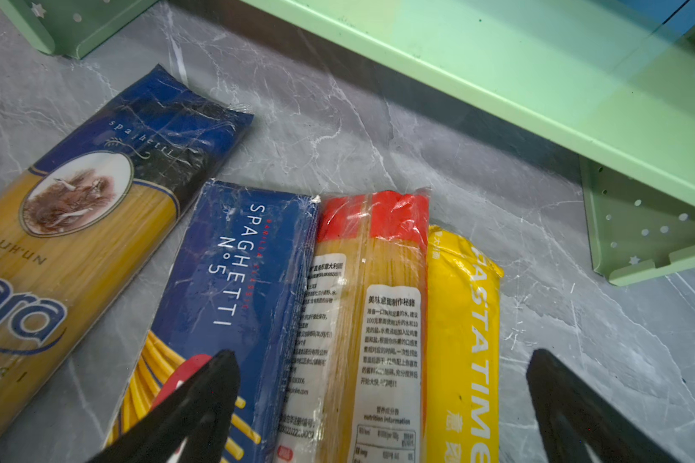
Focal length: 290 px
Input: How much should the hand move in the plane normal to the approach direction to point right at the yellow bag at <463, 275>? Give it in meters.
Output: Move 0.057 m to the right and 0.051 m down.
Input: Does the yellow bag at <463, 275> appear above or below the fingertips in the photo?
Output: In the photo, the yellow bag at <463, 275> is above the fingertips.
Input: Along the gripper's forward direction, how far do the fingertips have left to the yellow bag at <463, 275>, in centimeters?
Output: Approximately 9.9 cm.
